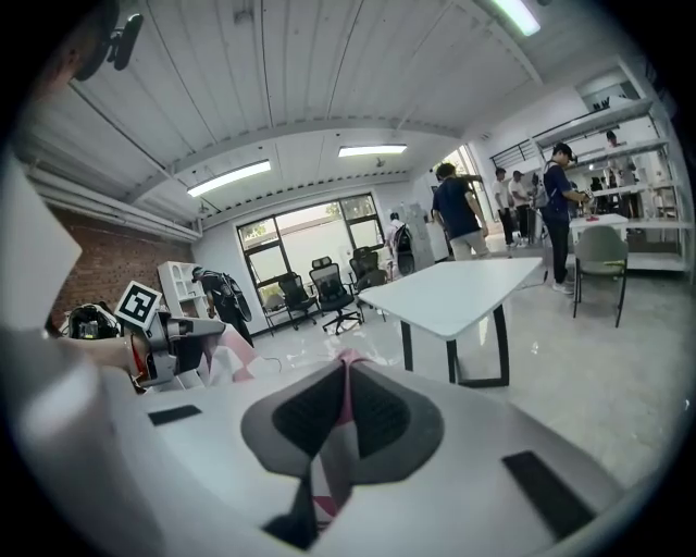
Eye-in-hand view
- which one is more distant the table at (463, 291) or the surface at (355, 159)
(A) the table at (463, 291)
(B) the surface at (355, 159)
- (B) the surface at (355, 159)
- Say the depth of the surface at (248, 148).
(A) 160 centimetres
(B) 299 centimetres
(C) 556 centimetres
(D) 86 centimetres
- (A) 160 centimetres
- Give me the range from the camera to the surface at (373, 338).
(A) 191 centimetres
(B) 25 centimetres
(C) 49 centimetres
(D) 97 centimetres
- (A) 191 centimetres
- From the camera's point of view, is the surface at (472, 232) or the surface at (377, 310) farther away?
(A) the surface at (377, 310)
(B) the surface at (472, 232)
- (A) the surface at (377, 310)
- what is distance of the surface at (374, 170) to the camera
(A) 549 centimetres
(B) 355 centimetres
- (B) 355 centimetres
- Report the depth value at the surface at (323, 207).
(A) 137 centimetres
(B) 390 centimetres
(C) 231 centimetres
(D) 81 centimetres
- (B) 390 centimetres
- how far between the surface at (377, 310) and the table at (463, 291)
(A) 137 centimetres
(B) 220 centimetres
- (B) 220 centimetres
